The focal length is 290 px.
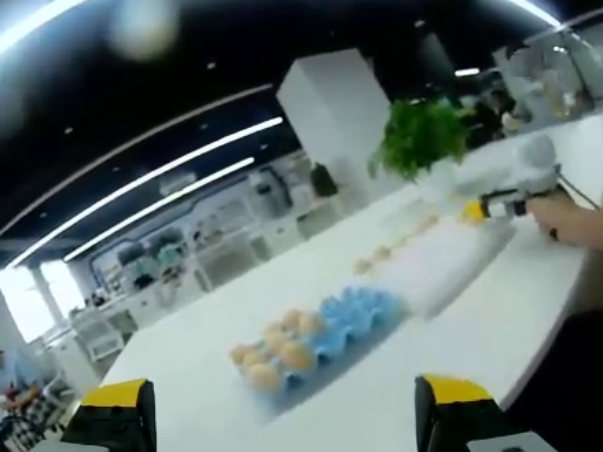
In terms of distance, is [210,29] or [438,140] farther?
[210,29]

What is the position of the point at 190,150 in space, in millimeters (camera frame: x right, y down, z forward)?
(-1912, -1341, 4717)

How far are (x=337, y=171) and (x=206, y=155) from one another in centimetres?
235.0

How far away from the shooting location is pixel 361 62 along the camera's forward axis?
11.961ft

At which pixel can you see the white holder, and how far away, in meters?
(438, 264), 0.423 meters

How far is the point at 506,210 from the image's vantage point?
1.220ft

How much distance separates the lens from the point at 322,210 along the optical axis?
11.690ft

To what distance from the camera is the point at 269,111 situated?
5041 millimetres

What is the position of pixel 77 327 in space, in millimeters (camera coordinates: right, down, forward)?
(-2332, 1033, 2253)

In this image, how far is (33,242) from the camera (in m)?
3.701

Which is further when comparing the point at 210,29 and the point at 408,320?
the point at 210,29

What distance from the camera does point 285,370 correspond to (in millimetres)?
323

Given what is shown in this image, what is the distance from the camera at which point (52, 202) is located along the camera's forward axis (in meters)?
3.308

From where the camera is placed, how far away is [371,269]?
21.00 inches

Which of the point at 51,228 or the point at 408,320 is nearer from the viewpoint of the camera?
the point at 408,320

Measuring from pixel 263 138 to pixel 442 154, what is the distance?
15.104ft

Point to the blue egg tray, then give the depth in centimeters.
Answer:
[342,323], 38.8 centimeters

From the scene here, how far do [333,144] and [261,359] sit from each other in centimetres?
361.8

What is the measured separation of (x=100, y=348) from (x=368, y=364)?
3174 mm
